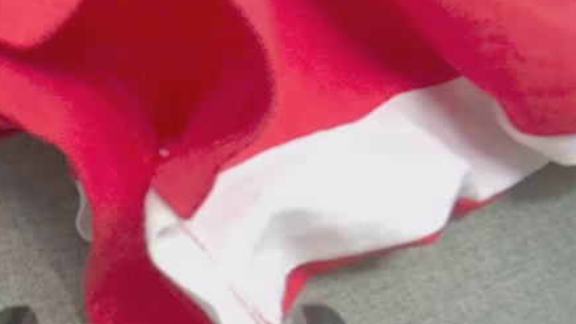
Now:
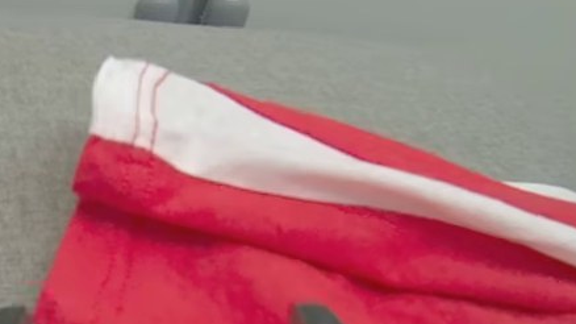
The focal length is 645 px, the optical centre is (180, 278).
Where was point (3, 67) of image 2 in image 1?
out of view
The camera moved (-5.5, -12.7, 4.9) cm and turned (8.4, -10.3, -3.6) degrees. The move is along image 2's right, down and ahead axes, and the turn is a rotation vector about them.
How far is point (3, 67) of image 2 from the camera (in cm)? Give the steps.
In image 1: out of view, so can't triangulate
Depth by eye ~ 22.1 cm
